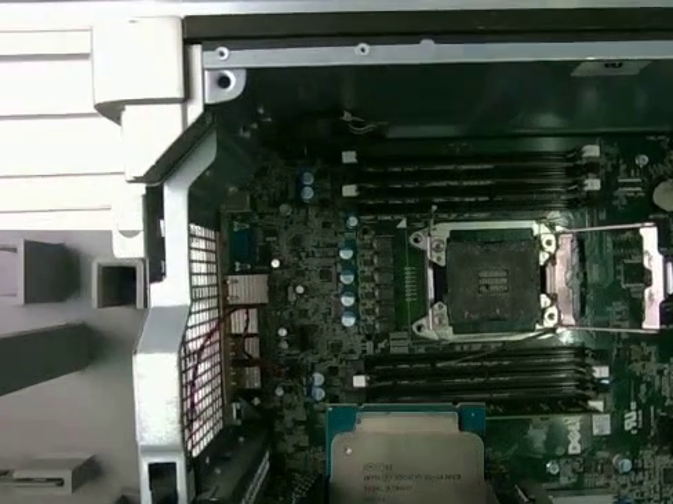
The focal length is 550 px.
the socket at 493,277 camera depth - 33.9cm
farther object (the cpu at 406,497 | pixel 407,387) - Pixel 407,387
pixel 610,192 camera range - 34.0cm
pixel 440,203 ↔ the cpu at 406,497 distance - 22.4cm
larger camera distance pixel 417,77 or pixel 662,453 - Pixel 662,453
